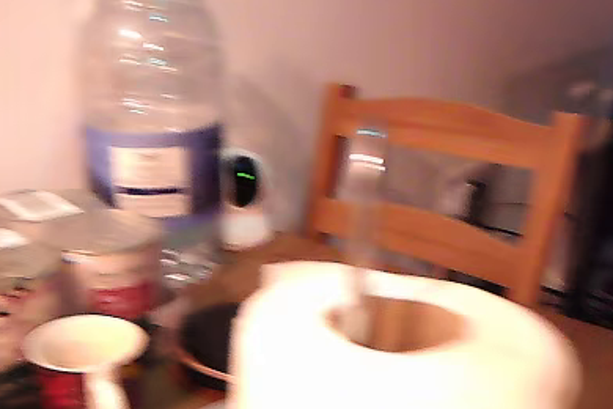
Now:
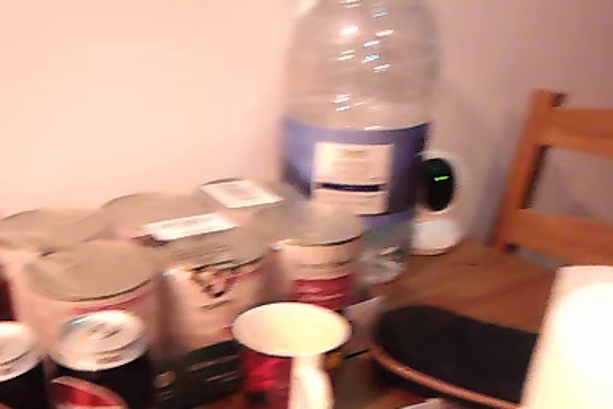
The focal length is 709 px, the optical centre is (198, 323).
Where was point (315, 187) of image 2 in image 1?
[117, 193]
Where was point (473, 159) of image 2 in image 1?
[280, 153]
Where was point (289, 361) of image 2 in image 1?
[81, 376]
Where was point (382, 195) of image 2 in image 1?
[185, 197]
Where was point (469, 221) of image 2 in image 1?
[280, 213]
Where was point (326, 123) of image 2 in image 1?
[120, 128]
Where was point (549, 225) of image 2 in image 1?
[352, 212]
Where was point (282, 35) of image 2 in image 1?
[67, 40]
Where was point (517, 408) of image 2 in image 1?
hidden
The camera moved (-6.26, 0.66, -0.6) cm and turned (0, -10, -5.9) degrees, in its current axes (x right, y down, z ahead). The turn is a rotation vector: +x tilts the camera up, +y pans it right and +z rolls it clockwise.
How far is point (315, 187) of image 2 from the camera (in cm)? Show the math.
Match in image 1: (117, 193)
Lens distortion: small
Without the rotation = (117, 193) rotated by (0, 10, 5.9) degrees = (255, 192)
Shift in x = 255 - 315 = -60 px
Pixels from centre = 255 - 198 = 57 px
Depth = (focal length * move right - pixels from centre * move ahead) / shift = (709 * (-6.26) - 57 * (-0.6)) / (-60) = (-4438.34 - (-34.2)) / (-60) = -4404.14 / (-60) = 73.4 cm
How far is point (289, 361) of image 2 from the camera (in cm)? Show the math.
Match in image 1: (81, 376)
Lens distortion: small
Without the rotation = (81, 376) rotated by (0, 10, 5.9) degrees = (201, 369)
Shift in x = 201 - 289 = -88 px
Pixels from centre = 201 - 198 = 3 px
Depth = (focal length * move right - pixels from centre * move ahead) / shift = (709 * (-6.26) - 3 * (-0.6)) / (-88) = (-4438.34 - (-1.8)) / (-88) = -4436.54 / (-88) = 50.4 cm
